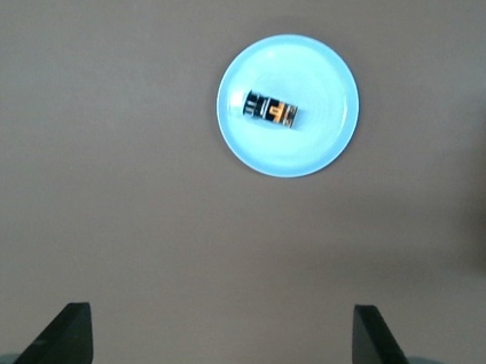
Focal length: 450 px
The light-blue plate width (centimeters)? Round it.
19 centimeters

